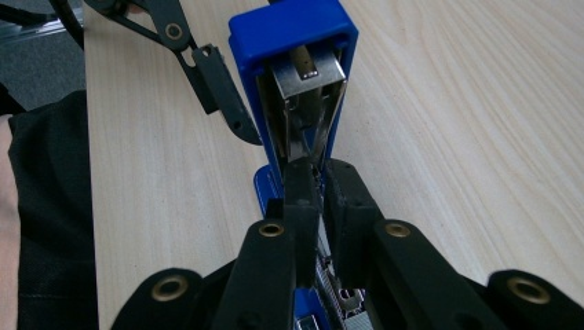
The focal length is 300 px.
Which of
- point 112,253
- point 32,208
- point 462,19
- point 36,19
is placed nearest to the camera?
point 112,253

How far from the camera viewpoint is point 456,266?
0.166 m

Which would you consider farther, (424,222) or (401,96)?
(401,96)

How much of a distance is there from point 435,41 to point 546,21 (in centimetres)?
8.9

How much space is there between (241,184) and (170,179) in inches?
1.84

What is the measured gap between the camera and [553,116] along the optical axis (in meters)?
0.200

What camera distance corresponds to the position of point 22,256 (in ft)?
0.592

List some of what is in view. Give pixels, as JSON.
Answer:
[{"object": "metal staple rail", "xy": [310, 117]}]

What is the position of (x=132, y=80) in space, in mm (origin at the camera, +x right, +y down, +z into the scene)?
(-119, -63, 223)

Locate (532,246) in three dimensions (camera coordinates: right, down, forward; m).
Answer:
(0.137, 0.047, 0.169)

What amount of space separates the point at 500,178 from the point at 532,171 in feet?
0.069

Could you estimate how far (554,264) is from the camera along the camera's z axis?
0.165 meters

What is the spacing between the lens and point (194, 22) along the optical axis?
9.57 inches

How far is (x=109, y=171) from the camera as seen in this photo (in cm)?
19.5

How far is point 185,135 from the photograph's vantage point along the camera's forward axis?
0.669ft

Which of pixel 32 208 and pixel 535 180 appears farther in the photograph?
pixel 32 208

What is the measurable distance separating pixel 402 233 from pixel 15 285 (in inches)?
8.61

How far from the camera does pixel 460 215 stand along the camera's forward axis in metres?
0.177
